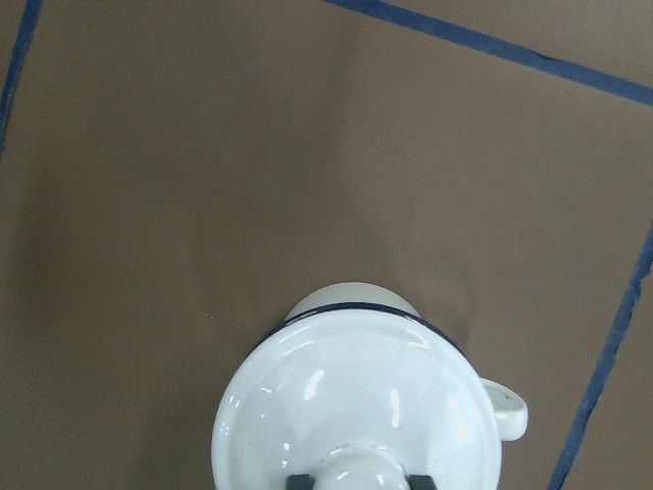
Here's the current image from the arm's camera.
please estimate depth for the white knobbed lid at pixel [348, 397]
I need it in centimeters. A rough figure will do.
That's 17 centimeters.
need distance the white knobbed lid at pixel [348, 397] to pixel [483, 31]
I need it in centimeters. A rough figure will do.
I get 22 centimeters.
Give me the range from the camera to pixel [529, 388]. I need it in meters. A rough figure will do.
I'd say 0.29 meters.
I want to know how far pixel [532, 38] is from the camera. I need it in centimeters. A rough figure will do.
Looks like 27 centimeters.
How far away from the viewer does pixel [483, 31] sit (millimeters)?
274 millimeters.
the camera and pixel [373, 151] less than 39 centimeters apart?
Yes
